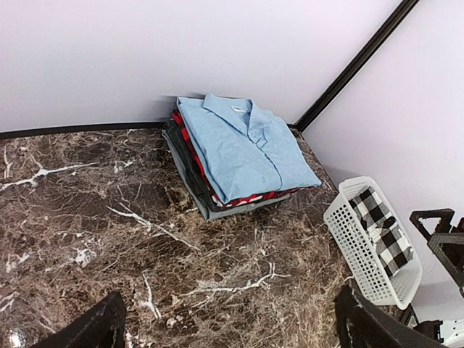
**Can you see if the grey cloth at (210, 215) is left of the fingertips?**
yes

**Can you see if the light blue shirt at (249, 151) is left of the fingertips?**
no

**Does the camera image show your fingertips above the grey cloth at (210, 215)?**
no

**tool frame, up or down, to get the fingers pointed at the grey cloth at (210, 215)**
down

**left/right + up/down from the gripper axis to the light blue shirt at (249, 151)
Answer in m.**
right by 0.036 metres and down by 0.051 metres

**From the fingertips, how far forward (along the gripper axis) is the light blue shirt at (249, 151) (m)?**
roughly 0.346 metres

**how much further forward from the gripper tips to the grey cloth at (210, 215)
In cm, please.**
roughly 30.6 centimetres

